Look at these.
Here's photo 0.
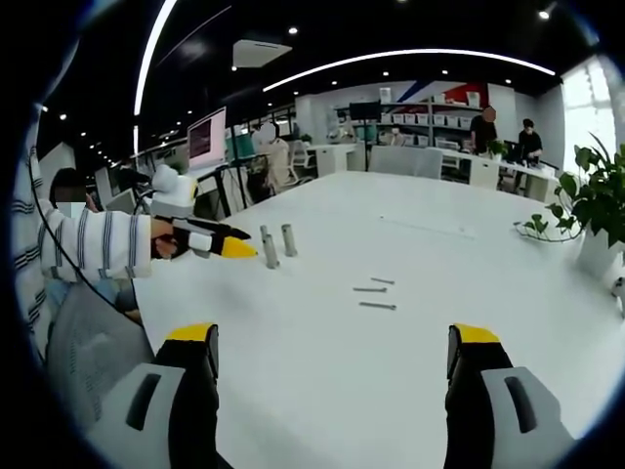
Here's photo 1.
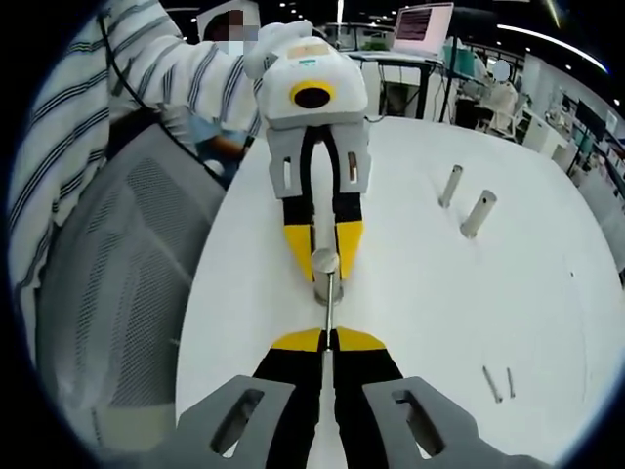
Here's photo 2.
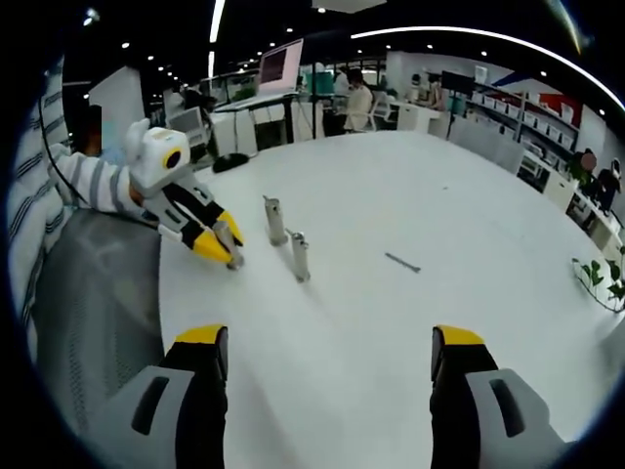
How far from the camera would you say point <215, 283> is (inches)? 9.0 inches
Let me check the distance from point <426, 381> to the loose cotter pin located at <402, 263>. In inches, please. 6.0 inches
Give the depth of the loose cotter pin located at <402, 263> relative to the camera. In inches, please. 9.9 inches
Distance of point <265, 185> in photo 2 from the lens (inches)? 16.6 inches
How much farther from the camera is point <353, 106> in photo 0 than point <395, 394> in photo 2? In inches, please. 126.1 inches
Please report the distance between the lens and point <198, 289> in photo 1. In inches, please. 7.6 inches
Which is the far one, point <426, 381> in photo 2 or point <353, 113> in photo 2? Point <353, 113> in photo 2
